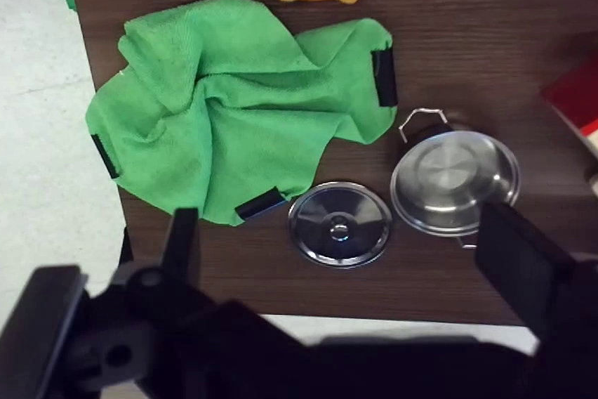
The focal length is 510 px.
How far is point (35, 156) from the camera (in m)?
1.34
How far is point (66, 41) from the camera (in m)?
1.17
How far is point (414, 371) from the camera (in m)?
0.09
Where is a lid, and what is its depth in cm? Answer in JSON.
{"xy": [340, 213], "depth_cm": 48.2}
